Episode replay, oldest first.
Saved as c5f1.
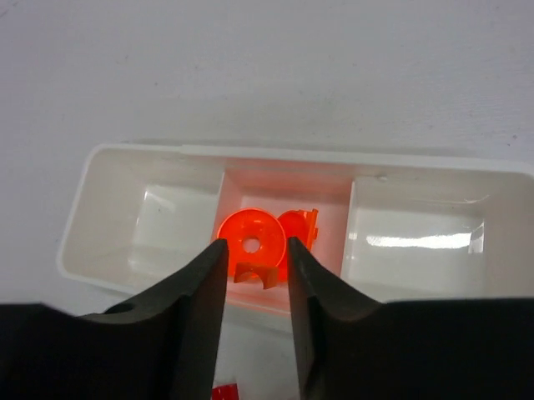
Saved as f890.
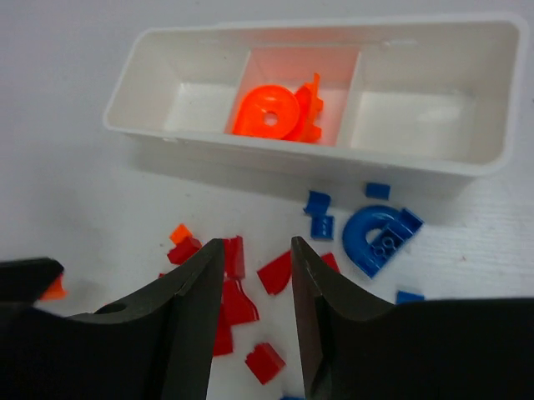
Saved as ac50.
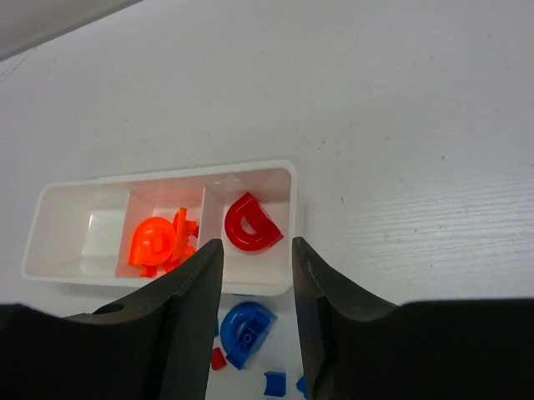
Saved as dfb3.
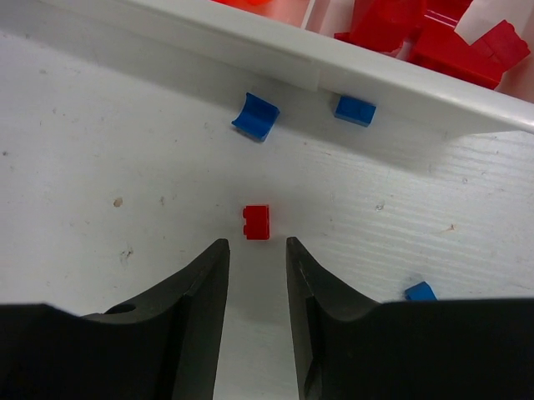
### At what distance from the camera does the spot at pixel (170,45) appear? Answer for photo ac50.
About 0.429 m

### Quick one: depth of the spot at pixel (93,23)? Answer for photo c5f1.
About 0.381 m

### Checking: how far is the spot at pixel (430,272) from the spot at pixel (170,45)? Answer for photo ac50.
About 0.404 m

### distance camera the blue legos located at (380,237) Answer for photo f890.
About 0.209 m

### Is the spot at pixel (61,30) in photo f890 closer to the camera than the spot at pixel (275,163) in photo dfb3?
No

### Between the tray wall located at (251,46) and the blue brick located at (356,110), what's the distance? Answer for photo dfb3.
About 0.061 m

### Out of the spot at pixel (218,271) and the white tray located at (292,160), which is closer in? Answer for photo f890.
The spot at pixel (218,271)

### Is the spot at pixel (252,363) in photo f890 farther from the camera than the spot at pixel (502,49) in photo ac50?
No

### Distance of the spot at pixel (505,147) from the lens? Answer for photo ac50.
About 0.251 m

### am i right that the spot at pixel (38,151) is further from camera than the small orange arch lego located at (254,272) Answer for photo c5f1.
Yes

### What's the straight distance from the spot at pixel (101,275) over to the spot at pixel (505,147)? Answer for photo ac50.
About 0.399 m

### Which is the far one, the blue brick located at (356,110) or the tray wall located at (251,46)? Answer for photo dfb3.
The blue brick

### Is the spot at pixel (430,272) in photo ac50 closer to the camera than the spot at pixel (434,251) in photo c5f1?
No

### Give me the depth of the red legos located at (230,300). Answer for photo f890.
About 0.232 m

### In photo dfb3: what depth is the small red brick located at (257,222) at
About 0.155 m

